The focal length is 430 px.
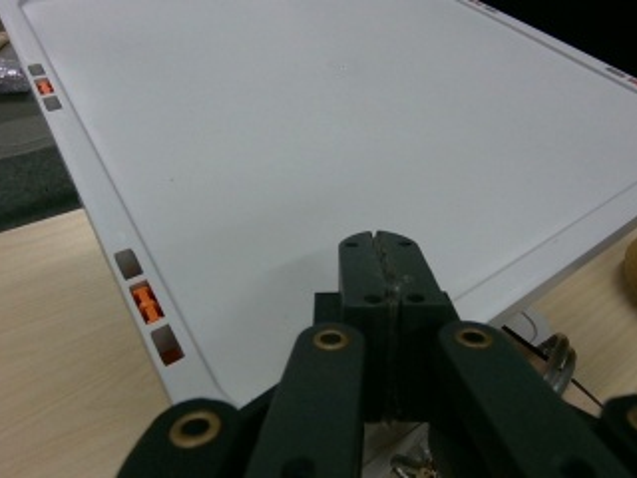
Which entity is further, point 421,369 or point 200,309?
point 200,309

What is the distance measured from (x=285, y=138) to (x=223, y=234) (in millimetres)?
58

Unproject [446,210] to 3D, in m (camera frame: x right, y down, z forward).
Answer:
(0.040, -0.009, 0.131)

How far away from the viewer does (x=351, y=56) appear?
202 millimetres

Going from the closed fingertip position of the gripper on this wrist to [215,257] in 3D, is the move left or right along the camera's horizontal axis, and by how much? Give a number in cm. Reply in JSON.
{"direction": "left", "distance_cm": 4.1}

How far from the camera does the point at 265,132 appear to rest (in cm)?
16.4

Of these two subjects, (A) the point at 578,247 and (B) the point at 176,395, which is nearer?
(B) the point at 176,395

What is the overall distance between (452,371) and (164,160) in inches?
4.67

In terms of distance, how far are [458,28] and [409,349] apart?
0.211 metres

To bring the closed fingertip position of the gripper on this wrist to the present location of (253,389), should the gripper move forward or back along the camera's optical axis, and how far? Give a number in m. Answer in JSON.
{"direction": "back", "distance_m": 0.026}

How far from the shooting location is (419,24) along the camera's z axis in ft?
0.754

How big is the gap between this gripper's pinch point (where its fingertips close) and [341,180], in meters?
0.041

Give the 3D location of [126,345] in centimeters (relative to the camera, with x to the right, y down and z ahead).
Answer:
(-12.2, 6.8, 28.2)

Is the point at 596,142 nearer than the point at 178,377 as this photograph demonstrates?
No

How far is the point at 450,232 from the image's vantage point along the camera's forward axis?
0.122 m

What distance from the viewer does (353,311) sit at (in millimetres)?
74

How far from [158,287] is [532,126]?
0.154 metres

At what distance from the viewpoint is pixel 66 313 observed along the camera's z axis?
294 millimetres

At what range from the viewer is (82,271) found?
0.317 metres

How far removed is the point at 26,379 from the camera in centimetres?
26.3

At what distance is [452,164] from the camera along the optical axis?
0.153m

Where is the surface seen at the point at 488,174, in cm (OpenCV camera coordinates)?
(6.0, -2.3, 14.8)

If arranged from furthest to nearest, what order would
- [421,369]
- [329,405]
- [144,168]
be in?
[144,168] > [421,369] > [329,405]

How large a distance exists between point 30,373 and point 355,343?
27.5cm

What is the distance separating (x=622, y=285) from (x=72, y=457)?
0.401m

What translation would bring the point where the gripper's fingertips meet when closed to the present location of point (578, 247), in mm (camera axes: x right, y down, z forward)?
(55, -5, 1)

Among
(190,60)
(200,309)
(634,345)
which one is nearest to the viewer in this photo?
(200,309)
